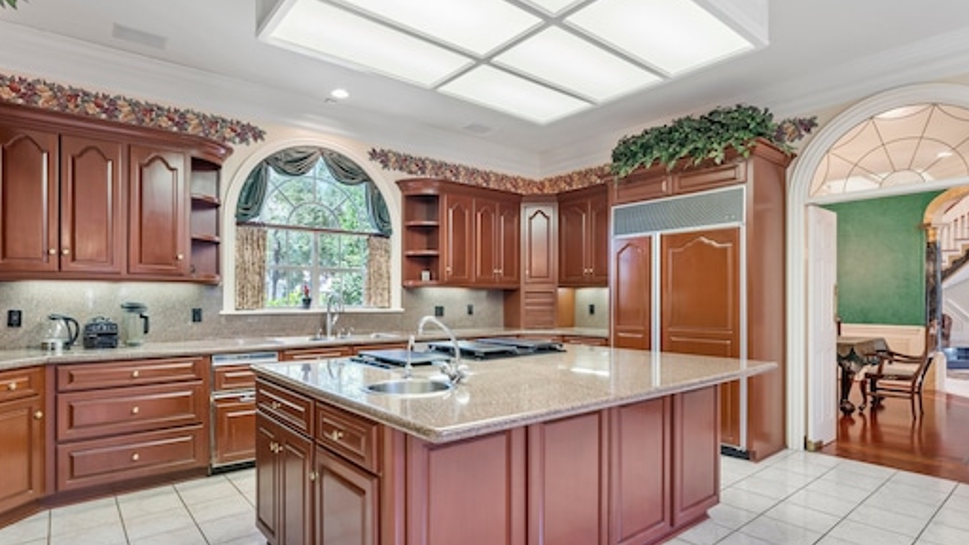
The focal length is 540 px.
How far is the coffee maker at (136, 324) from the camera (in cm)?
383.8
